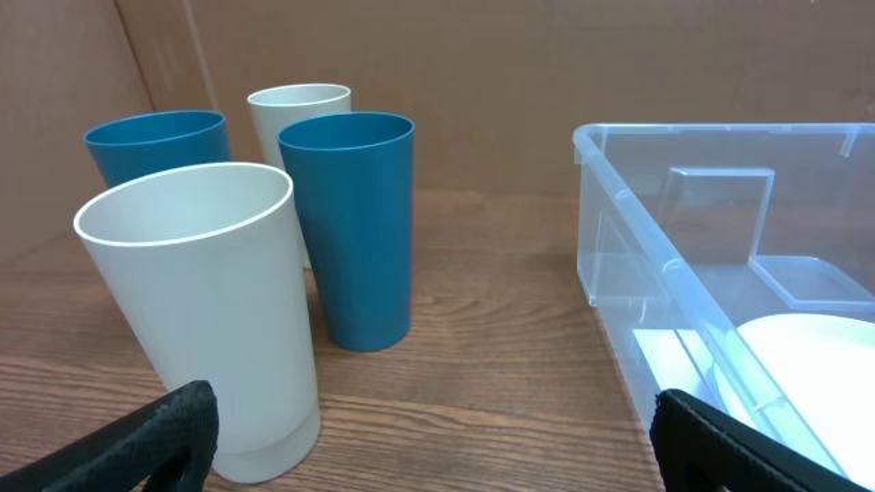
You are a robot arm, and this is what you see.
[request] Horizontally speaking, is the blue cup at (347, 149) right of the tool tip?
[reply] No.
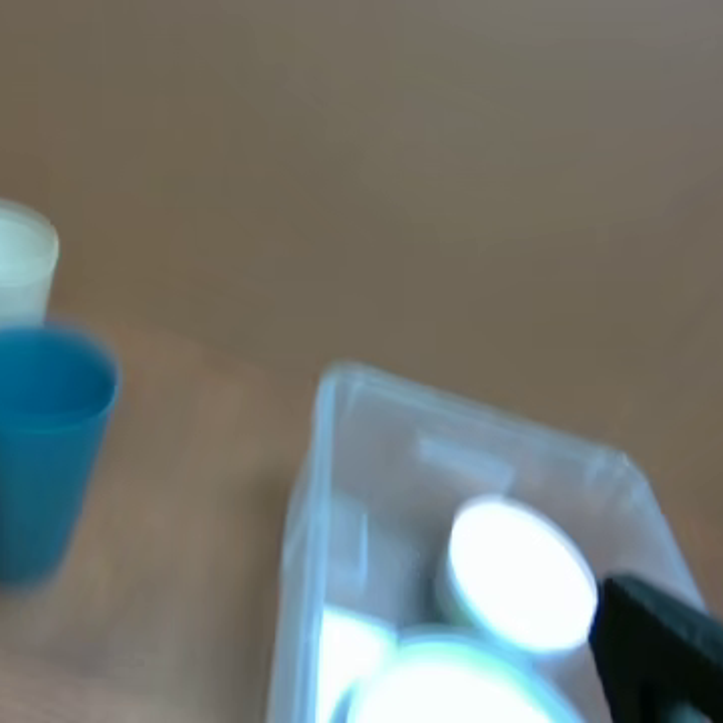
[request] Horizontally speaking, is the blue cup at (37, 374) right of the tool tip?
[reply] No.
